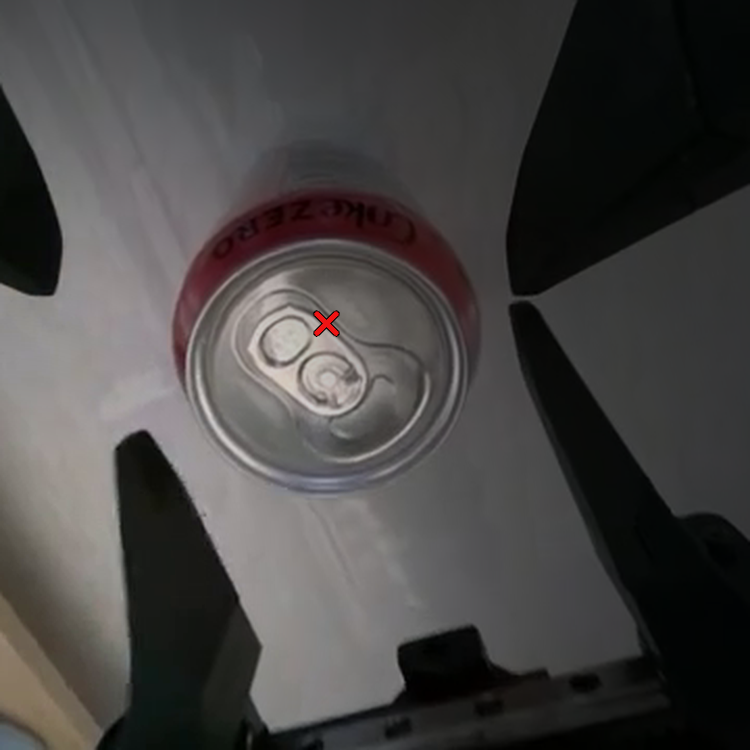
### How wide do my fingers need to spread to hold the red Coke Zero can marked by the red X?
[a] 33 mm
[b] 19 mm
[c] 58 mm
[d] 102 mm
c

